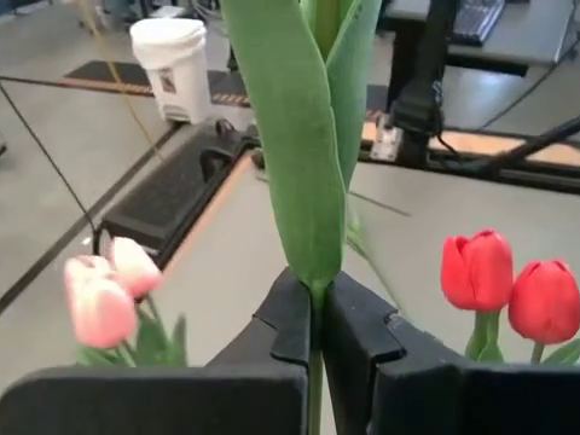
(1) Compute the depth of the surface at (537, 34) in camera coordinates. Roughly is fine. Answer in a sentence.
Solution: The depth is 1.2 meters.
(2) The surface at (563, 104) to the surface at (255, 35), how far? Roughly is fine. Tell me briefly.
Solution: Around 3.3 meters, point to point.
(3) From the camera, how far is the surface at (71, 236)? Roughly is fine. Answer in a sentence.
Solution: Its depth is about 1.9 meters.
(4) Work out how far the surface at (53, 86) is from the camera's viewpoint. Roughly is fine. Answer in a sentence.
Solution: It's roughly 3.2 meters from the lens.
